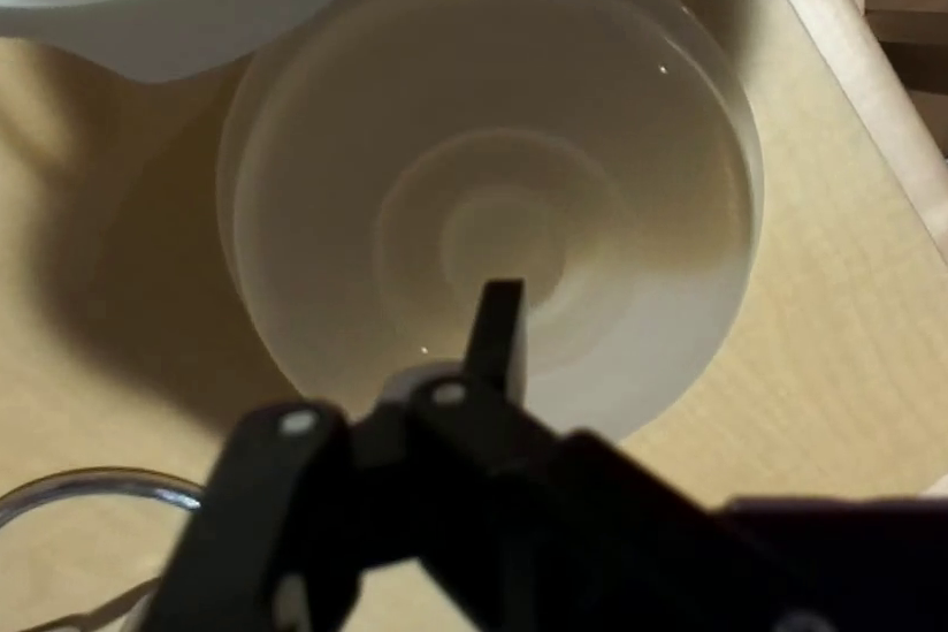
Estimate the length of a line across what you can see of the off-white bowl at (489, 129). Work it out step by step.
Actual size ≈ 19.0 cm
Edge pixels: (223, 152), (760, 202)
Size in pixels = √((760 − 223)² + (202 − 152)²) = 539 px
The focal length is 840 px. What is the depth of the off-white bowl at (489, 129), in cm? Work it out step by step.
Depth = focal length × actual size / size in pixels = 840 × 19.0 / 539 = 29.6 cm
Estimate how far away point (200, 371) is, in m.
0.328
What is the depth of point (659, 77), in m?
0.284
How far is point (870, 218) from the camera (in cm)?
35.2
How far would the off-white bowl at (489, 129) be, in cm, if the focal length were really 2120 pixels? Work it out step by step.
Depth = focal length × actual size / size in pixels = 2120 × 19.0 / 539 = 74.7 cm
